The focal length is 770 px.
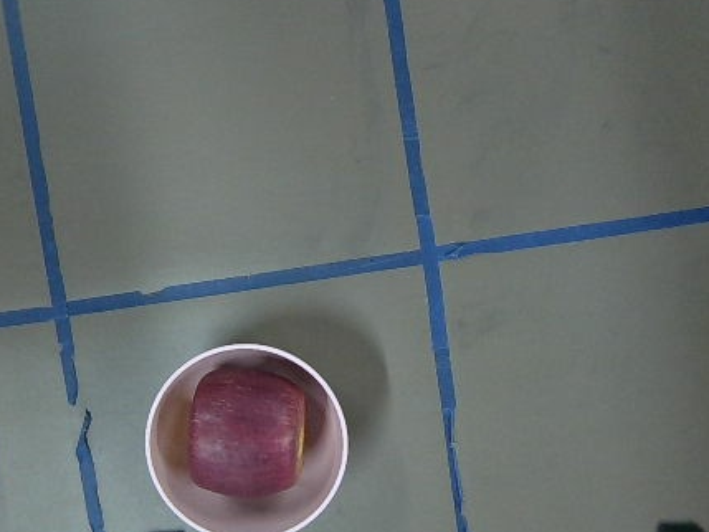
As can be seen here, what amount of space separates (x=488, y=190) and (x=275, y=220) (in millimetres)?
139

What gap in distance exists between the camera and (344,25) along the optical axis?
19.22 inches

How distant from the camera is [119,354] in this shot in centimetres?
50.6

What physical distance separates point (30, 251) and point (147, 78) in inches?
5.38

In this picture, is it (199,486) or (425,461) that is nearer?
(199,486)

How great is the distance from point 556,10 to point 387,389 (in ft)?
0.872

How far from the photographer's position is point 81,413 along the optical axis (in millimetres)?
509

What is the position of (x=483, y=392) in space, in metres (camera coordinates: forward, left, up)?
(0.504, -0.085, -0.083)

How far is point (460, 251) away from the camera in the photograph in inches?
19.57

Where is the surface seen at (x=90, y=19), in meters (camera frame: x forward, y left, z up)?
(0.491, 0.169, 0.158)

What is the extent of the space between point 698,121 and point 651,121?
0.030m

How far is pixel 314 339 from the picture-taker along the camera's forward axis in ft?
1.654

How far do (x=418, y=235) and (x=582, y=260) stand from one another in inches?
4.21

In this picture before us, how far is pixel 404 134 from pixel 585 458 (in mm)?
244

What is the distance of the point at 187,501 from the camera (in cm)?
47.4

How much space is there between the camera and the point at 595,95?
1.603 feet

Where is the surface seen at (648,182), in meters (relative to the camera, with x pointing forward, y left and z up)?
(0.492, -0.189, 0.054)

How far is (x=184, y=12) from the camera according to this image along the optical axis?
48.9 cm

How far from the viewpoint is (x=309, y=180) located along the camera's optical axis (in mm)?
496
